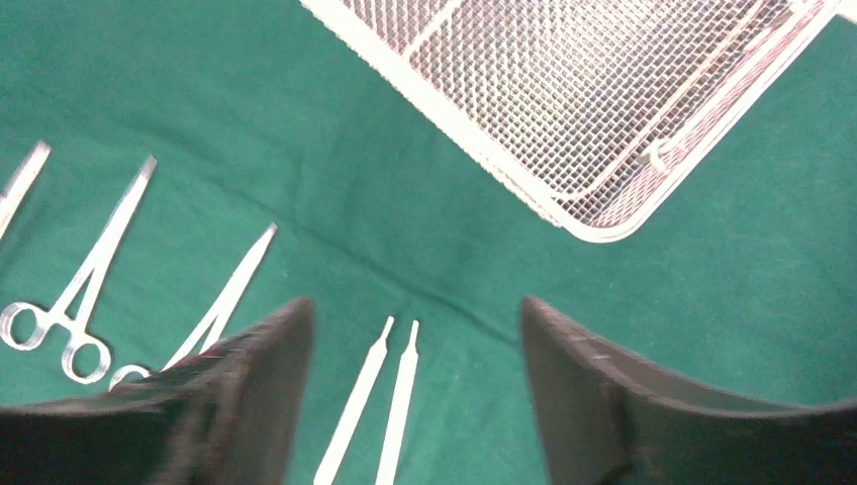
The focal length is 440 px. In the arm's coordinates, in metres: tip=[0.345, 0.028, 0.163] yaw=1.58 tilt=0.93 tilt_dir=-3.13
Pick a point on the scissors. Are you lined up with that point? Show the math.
Scissors: at (52, 317)
Where the gripper would land if lowered straight down: (423, 288)
Error right in the image ≈ -0.253 m
Error up in the image ≈ -0.021 m
Image right, in the arm's axes = (cos(yaw), sin(yaw)) = (cos(1.58), sin(1.58)) = (-0.009, 1.000)
Image up, in the arm's axes = (-sin(yaw), cos(yaw)) = (-1.000, -0.009)
Move = error right * image right + error up * image up = -0.253 * (-0.009, 1.000) + (-0.021) * (-1.000, -0.009) = (0.023, -0.253) m
New position = tip + move = (0.345, 0.028) + (0.023, -0.253) = (0.368, -0.225) m
Length of the move = sqrt(0.023^2 + (-0.253)^2) = 0.254 m
Lined up (within 0.02 m)? 0.254 >= 0.02, so no
